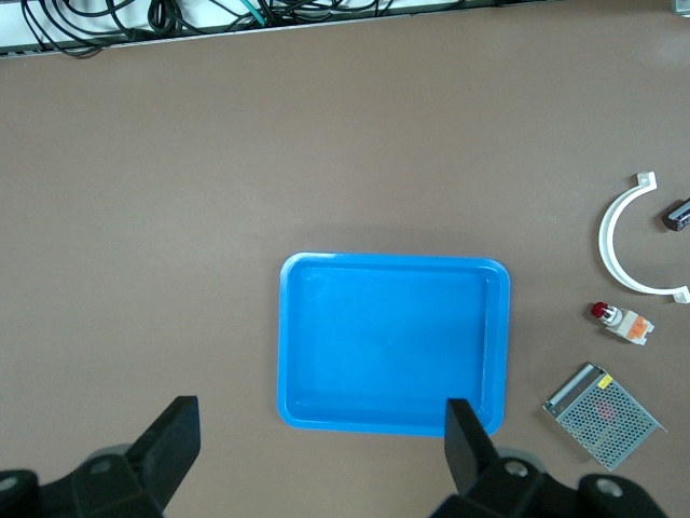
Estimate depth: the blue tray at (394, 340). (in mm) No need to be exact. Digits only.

638

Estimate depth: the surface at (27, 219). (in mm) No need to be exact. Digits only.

661

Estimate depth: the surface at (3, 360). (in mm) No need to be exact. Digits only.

669

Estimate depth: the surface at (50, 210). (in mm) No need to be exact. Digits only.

658

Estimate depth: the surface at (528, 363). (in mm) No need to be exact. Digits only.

631

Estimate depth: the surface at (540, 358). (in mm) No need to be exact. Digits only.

630

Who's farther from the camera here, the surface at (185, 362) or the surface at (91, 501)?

surface at (185, 362)

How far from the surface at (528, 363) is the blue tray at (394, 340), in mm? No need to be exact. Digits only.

207

